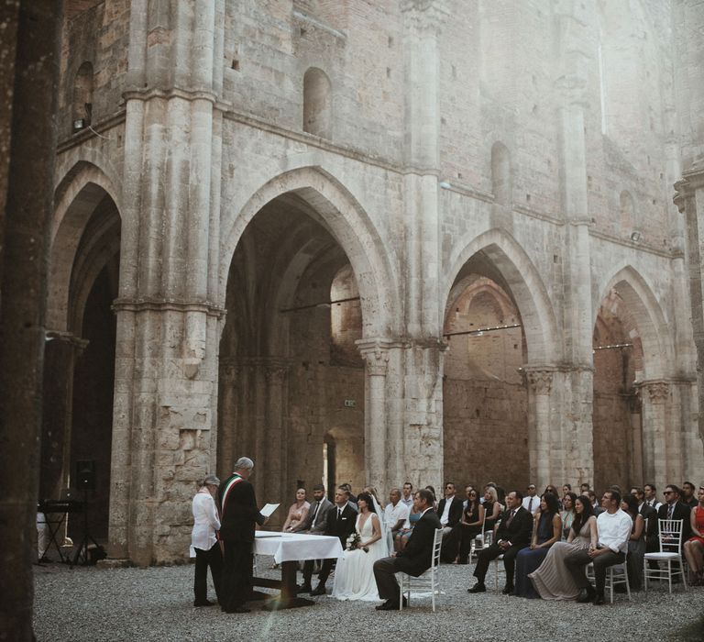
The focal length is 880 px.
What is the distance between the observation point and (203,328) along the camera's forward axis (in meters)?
13.3

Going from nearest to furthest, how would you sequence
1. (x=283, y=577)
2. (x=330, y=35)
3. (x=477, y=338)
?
(x=283, y=577) → (x=330, y=35) → (x=477, y=338)

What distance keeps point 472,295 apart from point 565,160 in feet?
19.1

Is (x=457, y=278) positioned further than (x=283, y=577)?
Yes

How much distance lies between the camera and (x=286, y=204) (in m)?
19.6

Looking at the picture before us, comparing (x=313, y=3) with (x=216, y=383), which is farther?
(x=313, y=3)

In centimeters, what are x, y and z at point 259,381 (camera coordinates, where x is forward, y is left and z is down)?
(2062, 216, 143)

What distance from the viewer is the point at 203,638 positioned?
704cm

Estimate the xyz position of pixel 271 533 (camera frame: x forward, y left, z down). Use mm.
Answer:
(9641, 880, 2328)

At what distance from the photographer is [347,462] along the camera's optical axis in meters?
22.8

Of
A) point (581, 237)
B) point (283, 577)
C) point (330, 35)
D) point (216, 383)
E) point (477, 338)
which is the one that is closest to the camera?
point (283, 577)

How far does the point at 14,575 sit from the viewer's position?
134 inches

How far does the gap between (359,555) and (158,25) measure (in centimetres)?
908

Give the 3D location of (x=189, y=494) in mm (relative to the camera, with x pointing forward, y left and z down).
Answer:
(12984, 2404, 2567)

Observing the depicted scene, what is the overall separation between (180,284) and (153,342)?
3.16 feet

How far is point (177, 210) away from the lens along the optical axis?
13398mm

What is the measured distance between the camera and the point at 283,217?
2025 cm

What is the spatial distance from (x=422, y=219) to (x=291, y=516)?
789 cm

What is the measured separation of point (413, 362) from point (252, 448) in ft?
17.7

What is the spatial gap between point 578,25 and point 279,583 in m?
17.6

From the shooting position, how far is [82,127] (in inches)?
614

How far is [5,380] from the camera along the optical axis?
3465 mm

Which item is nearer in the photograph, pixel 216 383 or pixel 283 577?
pixel 283 577
